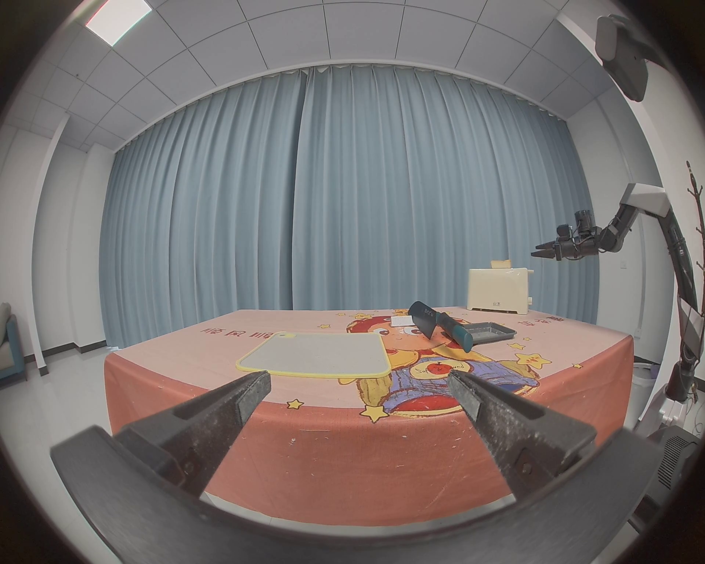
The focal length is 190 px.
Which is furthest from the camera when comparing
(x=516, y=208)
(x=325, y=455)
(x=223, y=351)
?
(x=516, y=208)

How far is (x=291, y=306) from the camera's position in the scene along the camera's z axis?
4.078 feet

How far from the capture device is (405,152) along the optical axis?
1.18 metres

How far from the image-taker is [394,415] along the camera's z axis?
0.551 ft

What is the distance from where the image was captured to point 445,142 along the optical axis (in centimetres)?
116.0

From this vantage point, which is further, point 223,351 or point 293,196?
point 293,196

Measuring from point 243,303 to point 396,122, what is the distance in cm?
178.9

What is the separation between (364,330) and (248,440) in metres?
0.35

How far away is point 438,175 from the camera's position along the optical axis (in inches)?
45.75

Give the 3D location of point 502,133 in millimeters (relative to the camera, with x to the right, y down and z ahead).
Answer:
(1332, -1302, 1130)

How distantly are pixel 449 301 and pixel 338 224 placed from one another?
0.92m

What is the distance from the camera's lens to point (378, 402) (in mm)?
190

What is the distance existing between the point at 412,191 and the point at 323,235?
67.3cm

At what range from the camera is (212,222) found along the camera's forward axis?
123.3 cm

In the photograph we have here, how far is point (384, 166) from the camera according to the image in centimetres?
118.5

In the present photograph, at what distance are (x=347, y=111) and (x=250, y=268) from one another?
142.3 centimetres

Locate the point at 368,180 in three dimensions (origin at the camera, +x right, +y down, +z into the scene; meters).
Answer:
(0.112, -0.681, 1.195)

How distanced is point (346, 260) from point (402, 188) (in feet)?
2.06

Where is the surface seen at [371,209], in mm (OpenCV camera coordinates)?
(128, -469, 1201)

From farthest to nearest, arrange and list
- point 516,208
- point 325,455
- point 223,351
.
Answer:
point 516,208 > point 223,351 > point 325,455

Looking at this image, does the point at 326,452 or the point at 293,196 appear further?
the point at 293,196

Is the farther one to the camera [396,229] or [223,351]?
[396,229]

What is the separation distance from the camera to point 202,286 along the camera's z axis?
4.159 ft
